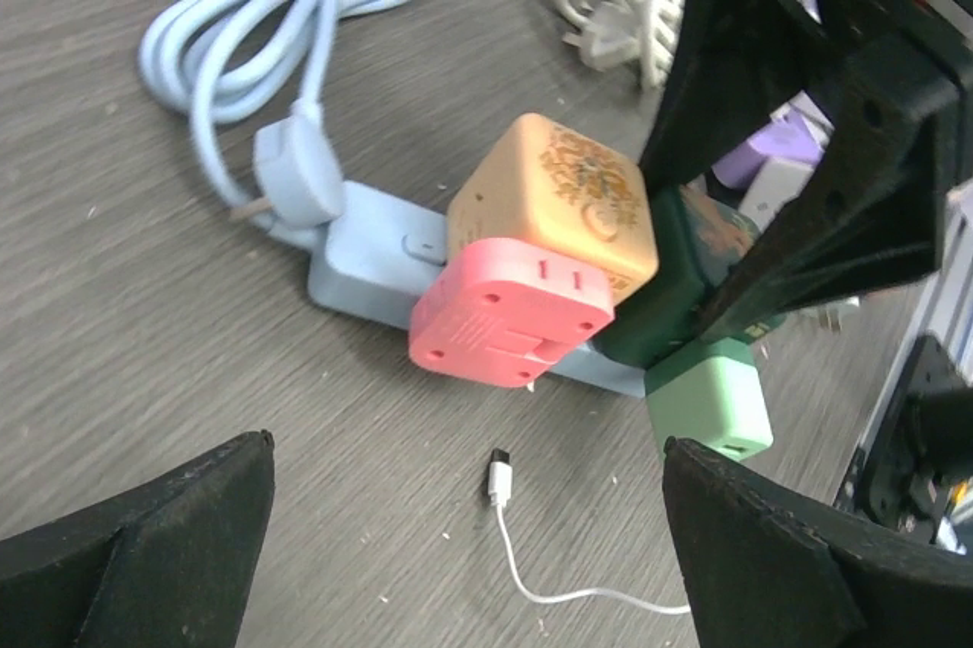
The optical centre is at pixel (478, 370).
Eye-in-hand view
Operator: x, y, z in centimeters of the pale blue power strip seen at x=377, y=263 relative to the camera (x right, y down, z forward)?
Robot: (-3.7, -4.0, 24.4)
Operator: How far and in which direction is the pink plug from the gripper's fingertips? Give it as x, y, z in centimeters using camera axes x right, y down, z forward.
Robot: (1.5, -3.9, 6.0)
